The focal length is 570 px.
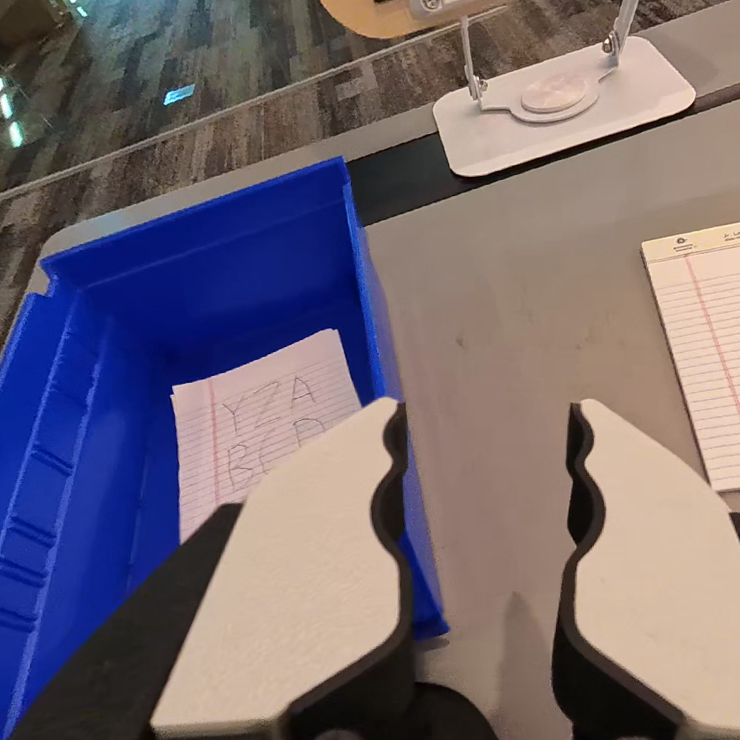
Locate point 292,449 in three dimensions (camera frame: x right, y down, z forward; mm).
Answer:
(-45, 55, 385)

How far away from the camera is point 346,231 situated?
1.414 ft

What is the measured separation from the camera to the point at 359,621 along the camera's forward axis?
0.071 m

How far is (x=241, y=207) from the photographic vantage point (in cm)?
41.7

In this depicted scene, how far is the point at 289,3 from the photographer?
3.618 m

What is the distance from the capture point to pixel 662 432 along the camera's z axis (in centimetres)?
29.3

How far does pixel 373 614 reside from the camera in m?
0.072

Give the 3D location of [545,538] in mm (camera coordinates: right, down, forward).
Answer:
(94, 90, 280)

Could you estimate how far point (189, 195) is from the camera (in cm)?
68.5

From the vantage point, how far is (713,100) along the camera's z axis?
0.476 m

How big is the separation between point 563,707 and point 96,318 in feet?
1.462

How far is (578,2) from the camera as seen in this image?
2.411 m

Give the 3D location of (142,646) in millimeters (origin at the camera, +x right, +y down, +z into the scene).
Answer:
(-27, 34, 73)
